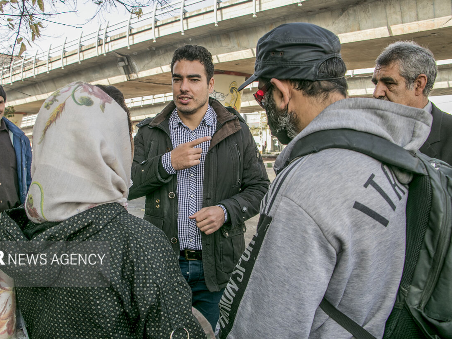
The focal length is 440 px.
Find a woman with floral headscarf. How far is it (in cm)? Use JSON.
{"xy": [90, 234], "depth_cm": 105.3}
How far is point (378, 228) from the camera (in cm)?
84.8
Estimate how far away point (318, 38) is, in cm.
98.4
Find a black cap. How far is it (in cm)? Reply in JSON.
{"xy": [294, 53], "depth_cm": 98.0}
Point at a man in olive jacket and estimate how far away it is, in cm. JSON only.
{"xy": [198, 178], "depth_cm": 170.7}
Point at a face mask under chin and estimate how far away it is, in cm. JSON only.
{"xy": [280, 121], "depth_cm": 105.7}
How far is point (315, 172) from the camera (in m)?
0.860
